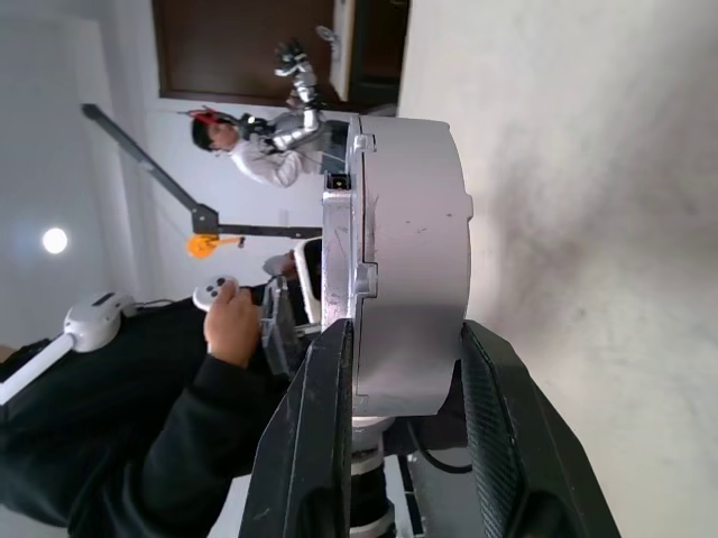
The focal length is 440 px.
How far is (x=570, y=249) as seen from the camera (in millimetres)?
216

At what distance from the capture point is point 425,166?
10.2 cm

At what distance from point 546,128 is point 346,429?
0.221 metres

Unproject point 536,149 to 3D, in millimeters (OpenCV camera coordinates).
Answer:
(100, -66, 248)

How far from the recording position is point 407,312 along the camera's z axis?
0.312 feet

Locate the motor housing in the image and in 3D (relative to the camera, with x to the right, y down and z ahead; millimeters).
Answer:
(406, 257), at (10, -2, 94)

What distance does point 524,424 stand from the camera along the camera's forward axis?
71 mm

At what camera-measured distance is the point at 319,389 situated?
0.247ft

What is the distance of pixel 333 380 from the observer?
0.077m

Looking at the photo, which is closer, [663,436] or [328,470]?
[328,470]

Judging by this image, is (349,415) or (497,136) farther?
(497,136)

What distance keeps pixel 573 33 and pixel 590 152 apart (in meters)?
0.063

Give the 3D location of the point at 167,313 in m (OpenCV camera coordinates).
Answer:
(-0.346, 0.084, 0.811)

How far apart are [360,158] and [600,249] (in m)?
0.142

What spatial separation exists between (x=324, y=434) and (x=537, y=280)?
0.675ft

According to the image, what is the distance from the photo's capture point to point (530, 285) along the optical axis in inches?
9.91

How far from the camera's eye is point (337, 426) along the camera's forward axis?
0.225 feet

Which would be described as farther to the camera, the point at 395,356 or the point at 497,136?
the point at 497,136
